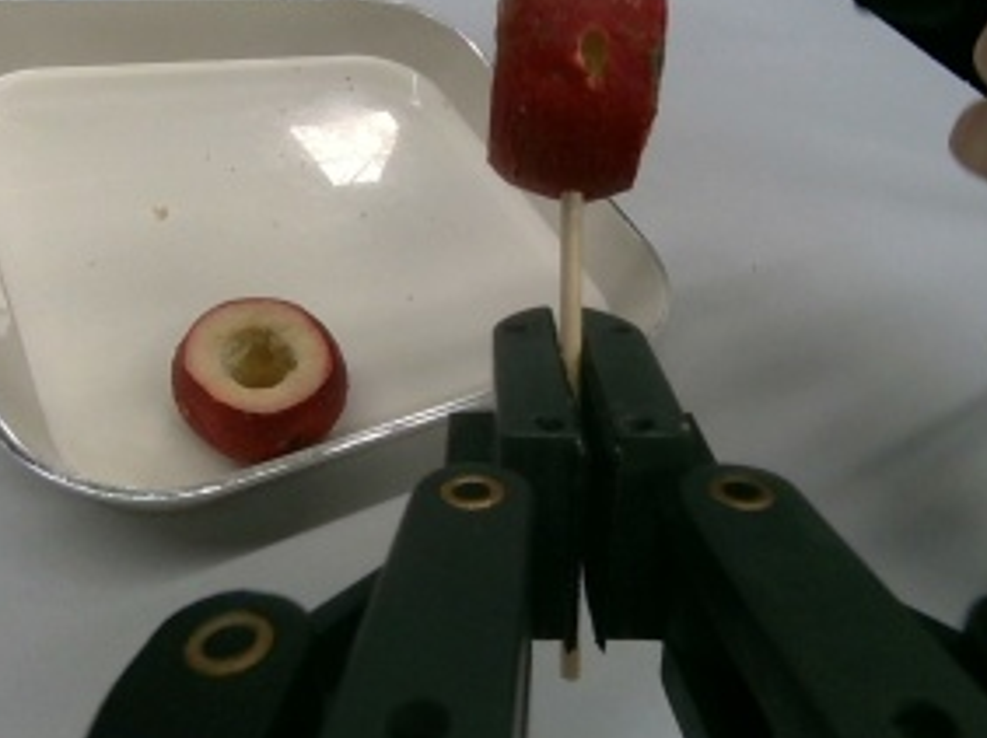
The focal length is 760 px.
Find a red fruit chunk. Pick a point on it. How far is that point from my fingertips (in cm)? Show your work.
Where the fingertips would meet: pixel (548, 379), depth ≈ 11.4 cm
Red fruit chunk: pixel (582, 1), depth ≈ 7.1 cm
Ahead = object depth - fingertip depth = 7.1 - 11.4 = -4.3 cm
Right of the fingertips ≈ 0.0 cm
Down from the fingertips ≈ -3.8 cm
Straight-line distance = sqrt(ahead^2 + right^2 + down^2) = sqrt((-4.3)^2 + 0.0^2 + (-3.8)^2) = 5.7 cm
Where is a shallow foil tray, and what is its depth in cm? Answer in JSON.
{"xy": [190, 152], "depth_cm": 19.5}
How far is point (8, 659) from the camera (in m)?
0.114
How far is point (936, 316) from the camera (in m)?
0.252
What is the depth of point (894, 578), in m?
0.174
